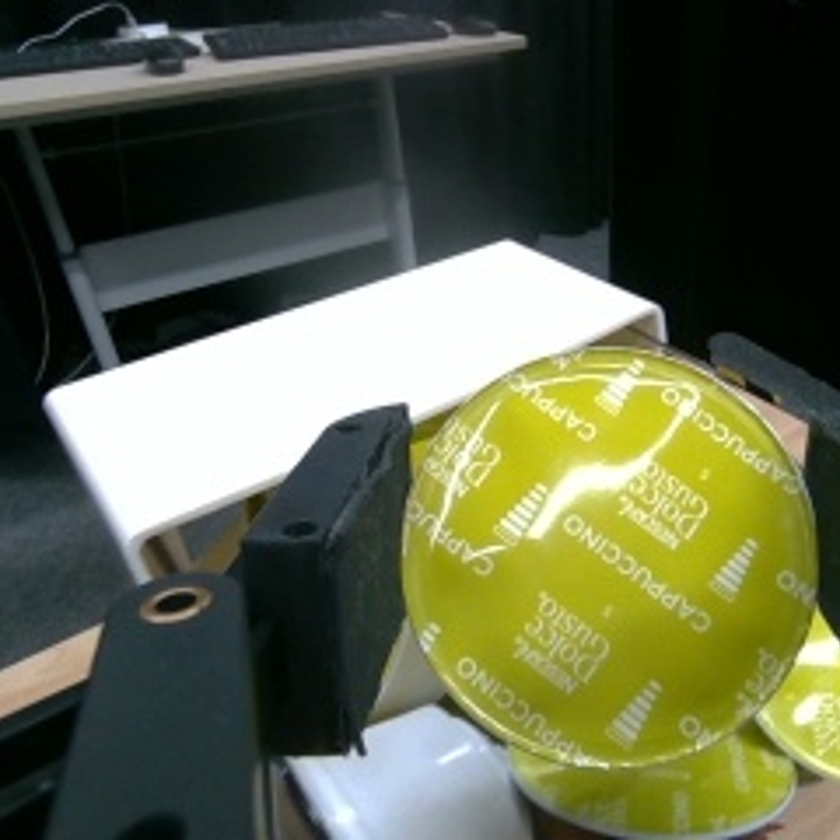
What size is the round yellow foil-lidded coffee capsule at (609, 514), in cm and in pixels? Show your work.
Physical size ≈ 4.8 cm
Edges: (609, 348), (609, 764)
Size in the image = 764 - 348 = 416 px
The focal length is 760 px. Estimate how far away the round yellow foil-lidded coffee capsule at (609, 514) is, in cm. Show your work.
Distance from the camera = focal length · physical size / size in the image = 760 · 4.8 / 416 = 8.8 cm
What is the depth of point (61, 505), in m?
1.458
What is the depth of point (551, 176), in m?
2.357
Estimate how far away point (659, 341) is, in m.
0.204
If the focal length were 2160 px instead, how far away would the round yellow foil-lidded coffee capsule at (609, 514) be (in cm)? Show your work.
Distance from the camera = focal length · physical size / size in the image = 2160 · 4.8 / 416 = 24.9 cm
